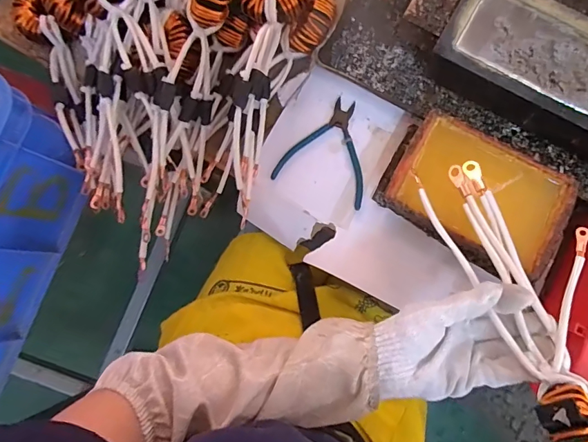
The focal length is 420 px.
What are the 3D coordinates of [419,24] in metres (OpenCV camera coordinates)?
(0.158, -0.246, 0.490)

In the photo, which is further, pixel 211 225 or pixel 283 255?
pixel 211 225

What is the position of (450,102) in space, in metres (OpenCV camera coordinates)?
(0.217, -0.163, 0.542)

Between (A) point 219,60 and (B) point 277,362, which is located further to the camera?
(A) point 219,60

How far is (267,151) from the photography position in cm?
56.5

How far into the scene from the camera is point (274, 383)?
36.5 centimetres

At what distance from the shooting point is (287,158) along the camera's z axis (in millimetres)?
564

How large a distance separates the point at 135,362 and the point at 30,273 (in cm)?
34.5

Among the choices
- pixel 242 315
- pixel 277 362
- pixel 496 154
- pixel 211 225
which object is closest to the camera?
pixel 277 362

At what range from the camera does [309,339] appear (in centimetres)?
38.0

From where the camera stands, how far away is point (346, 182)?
0.553 meters

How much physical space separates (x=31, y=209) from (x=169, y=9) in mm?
317

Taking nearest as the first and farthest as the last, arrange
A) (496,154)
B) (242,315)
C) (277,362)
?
(277,362), (496,154), (242,315)

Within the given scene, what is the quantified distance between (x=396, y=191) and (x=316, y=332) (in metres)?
0.191

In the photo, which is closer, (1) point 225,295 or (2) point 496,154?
(2) point 496,154

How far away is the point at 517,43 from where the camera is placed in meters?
0.464

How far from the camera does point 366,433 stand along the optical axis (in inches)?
18.04

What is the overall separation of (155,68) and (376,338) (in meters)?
0.397

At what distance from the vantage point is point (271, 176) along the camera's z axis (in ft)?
1.844

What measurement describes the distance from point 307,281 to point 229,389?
0.213m

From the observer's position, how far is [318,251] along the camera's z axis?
1.766 ft

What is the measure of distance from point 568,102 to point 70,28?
2.140ft

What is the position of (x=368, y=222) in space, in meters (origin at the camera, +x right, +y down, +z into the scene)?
(0.099, 0.001, 0.544)
